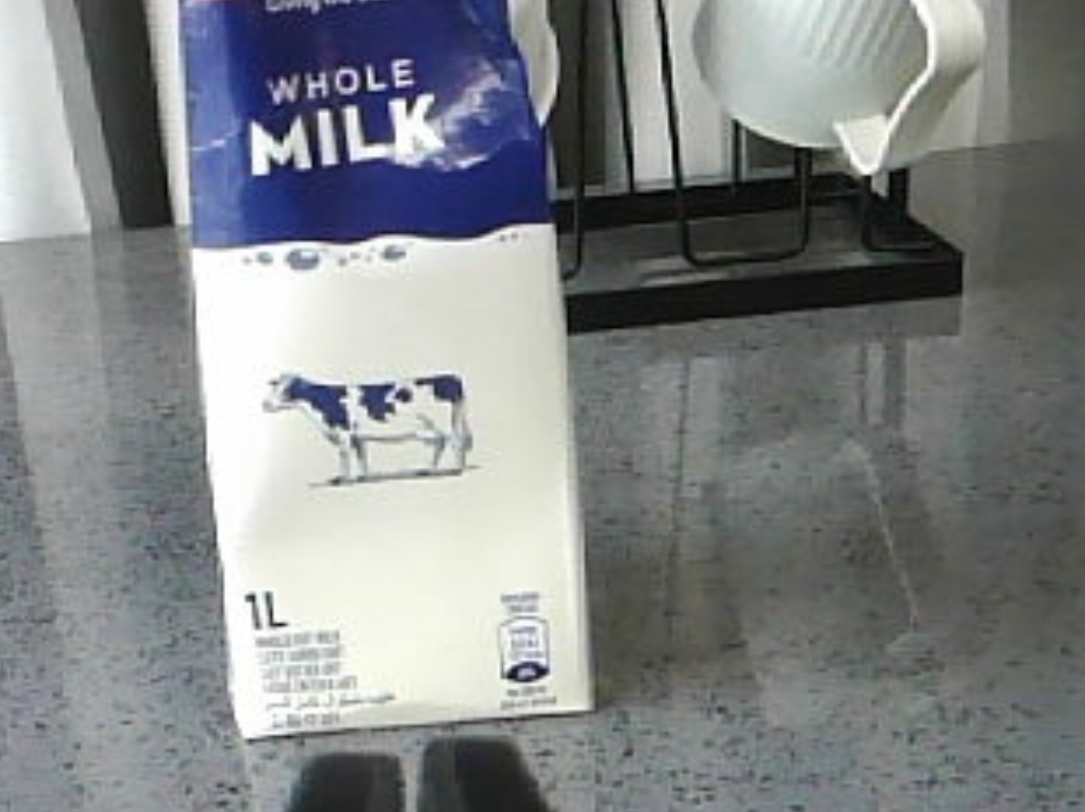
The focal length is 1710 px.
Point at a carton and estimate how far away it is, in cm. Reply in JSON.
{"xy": [379, 229], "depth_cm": 30.7}
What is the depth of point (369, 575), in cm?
33.8
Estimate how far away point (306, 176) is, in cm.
30.2
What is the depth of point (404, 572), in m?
0.338
